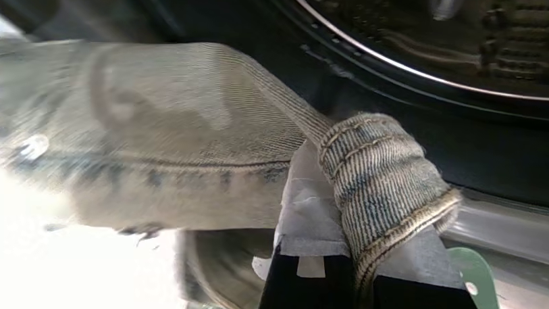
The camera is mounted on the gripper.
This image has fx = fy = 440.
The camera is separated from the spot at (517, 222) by 41 cm.
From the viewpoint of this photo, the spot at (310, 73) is 42 cm away.
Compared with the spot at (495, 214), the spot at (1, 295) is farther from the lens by 21 cm.
